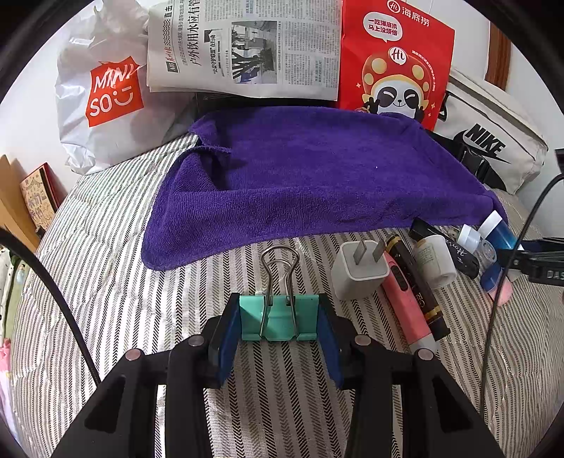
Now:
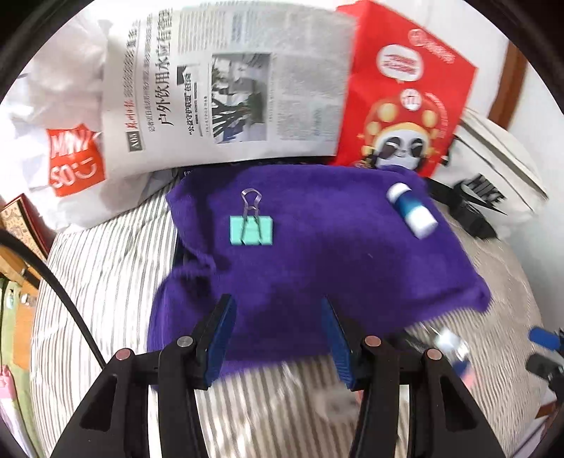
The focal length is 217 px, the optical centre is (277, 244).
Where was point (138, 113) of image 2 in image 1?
[175, 54]
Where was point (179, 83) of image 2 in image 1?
[206, 41]
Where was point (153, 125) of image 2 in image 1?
[186, 62]
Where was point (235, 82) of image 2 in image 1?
[250, 41]
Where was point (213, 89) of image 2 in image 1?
[233, 45]
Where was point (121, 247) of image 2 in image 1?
[142, 170]
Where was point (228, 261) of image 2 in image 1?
[243, 161]
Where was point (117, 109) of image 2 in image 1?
[159, 50]
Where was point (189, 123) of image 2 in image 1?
[213, 67]
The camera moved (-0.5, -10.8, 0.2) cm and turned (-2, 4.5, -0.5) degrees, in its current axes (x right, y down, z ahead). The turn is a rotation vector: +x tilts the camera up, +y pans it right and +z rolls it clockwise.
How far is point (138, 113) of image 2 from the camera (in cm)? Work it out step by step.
Match in image 1: (175, 54)
Lens distortion: too large to triangulate
Estimated depth ≈ 13.4 cm
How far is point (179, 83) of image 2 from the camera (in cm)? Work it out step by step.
Match in image 1: (206, 41)
Lens distortion: too large to triangulate
Estimated depth ≈ 15.4 cm
